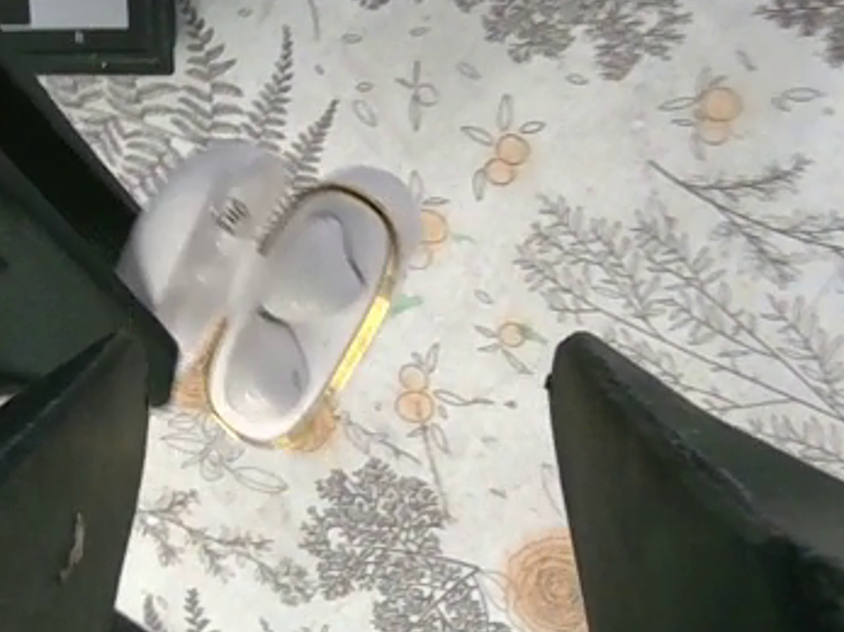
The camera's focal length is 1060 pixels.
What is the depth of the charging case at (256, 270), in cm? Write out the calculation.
True size ≈ 4.4 cm
Edge pixels: (145, 206), (370, 337)
Size in the image = sqrt((370 - 145)^2 + (337 - 206)^2) = 260 px
Depth = focal length * true size / size in the image = 1060 * 4.4 / 260 = 17.9 cm
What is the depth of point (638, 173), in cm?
31.0
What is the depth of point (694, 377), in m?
0.32
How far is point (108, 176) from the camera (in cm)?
18.8
